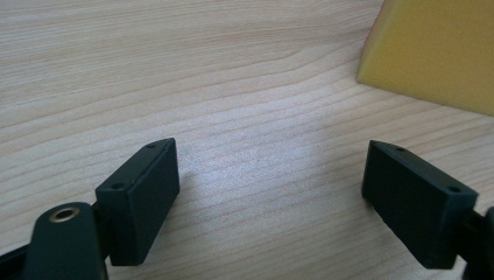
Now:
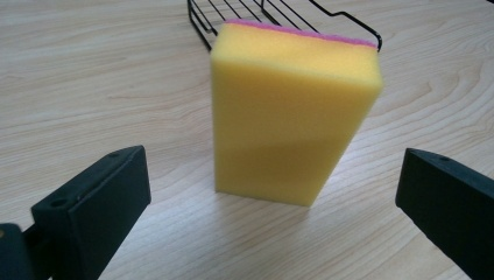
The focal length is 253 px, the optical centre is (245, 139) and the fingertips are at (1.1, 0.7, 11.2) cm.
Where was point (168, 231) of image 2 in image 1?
[299, 120]
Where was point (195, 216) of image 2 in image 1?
[332, 107]
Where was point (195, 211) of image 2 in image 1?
[331, 102]
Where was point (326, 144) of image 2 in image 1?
out of view
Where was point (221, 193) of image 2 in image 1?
[366, 85]
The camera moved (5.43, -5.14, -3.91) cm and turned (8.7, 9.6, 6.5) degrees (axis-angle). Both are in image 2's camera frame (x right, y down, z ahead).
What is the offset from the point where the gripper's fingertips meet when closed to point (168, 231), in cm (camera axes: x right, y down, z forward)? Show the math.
Match in image 1: (299, 120)
Lens distortion: small
Corrected for the turn = (299, 120) rotated by (-8.7, -9.6, -6.5) degrees = (256, 155)
Shift in x = 256 − 168 = 88 px
Pixels from centre = 256 − 245 = 11 px
Depth = (focal length × move right − pixels from centre × move ahead) / shift = (253 × 5.43 − 11 × (-3.91)) / 88 = (1373.79 − (-43.01)) / 88 = 1416.8 / 88 = 16.1 cm
Right of the camera = (x − centre x) × depth / focal length = (168 − 245) × 16.1 / 253 = -4.9 cm
Down from the camera = (y − centre y) × depth / focal length = (231 − 139) × 16.1 / 253 = 5.9 cm
Offset = (right, down, depth) − fingertips = (-4.9, 5.9, 16.1) − (1.1, 0.7, 11.2) = (-6.0, 5.2, 4.9) cm
Would closing now pinch that exact spot? no
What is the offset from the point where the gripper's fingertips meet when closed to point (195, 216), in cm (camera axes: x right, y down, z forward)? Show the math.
Match in image 1: (332, 107)
Lens distortion: small
Corrected for the turn = (332, 107) rotated by (-8.7, -9.6, -6.5) degrees = (284, 139)
Shift in x = 284 − 195 = 89 px
Pixels from centre = 284 − 245 = 39 px
Depth = (focal length × move right − pixels from centre × move ahead) / shift = (253 × 5.43 − 39 × (-3.91)) / 89 = (1373.79 − (-152.49)) / 89 = 1526.28 / 89 = 17.1 cm
Right of the camera = (x − centre x) × depth / focal length = (195 − 245) × 17.1 / 253 = -3.4 cm
Down from the camera = (y − centre y) × depth / focal length = (216 − 139) × 17.1 / 253 = 5.2 cm
Offset = (right, down, depth) − fingertips = (-3.4, 5.2, 17.1) − (1.1, 0.7, 11.2) = (-4.5, 4.5, 5.9) cm
Would closing now pinch that exact spot? no
